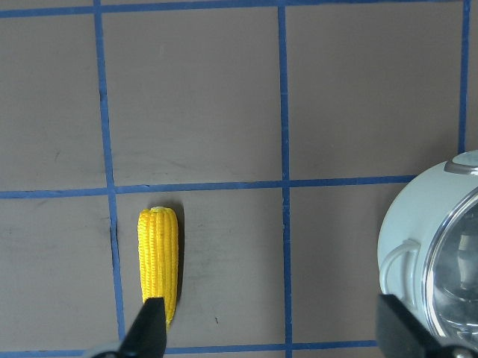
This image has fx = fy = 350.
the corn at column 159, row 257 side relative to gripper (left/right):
left
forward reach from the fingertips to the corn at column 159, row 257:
270 mm
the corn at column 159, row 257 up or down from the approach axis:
down
